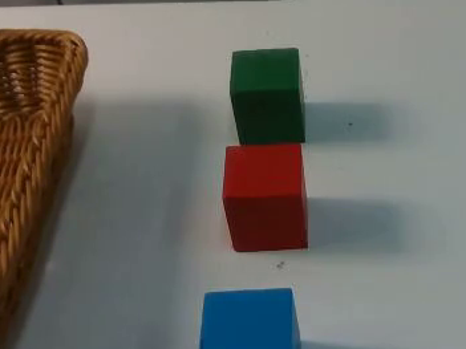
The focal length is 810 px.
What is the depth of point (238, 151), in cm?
52.0
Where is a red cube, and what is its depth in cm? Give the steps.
Position in the image: (263, 175)
Edge pixels: (262, 146), (267, 249)
Span in the image = sqrt((267 - 262)^2 + (249 - 146)^2) = 103 px
Physical span ≈ 6.7 cm
Depth = focal length * physical span / span in the image = 810 * 6.7 / 103 = 52.7 cm
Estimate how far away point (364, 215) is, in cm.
55.0
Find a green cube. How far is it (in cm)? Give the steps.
Position in the image: (266, 82)
Edge pixels: (231, 98), (302, 95)
Span in the image = sqrt((302 - 231)^2 + (98 - 95)^2) = 71 px
Physical span ≈ 4.9 cm
Depth = focal length * physical span / span in the image = 810 * 4.9 / 71 = 55.9 cm
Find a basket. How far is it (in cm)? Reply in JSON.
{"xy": [3, 88], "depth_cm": 60.9}
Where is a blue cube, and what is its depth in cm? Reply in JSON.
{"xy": [248, 333], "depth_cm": 42.3}
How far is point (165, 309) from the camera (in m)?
0.501
